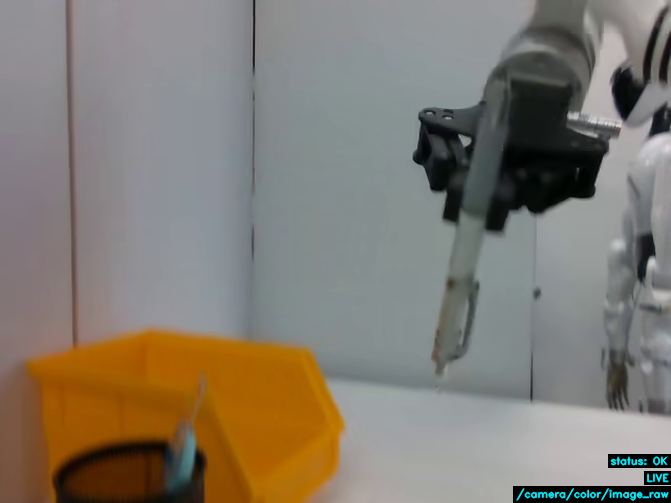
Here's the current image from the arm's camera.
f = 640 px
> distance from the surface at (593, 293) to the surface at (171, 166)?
approximately 199.6 cm
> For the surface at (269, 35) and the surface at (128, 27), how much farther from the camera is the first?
approximately 28.7 cm
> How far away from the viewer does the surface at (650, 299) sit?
approximately 172.2 cm
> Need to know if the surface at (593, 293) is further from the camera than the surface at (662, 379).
yes
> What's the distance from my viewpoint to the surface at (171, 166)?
approximately 70.8 cm
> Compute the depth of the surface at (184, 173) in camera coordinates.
approximately 73.5 cm
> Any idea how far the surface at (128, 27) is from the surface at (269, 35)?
approximately 32.1 cm
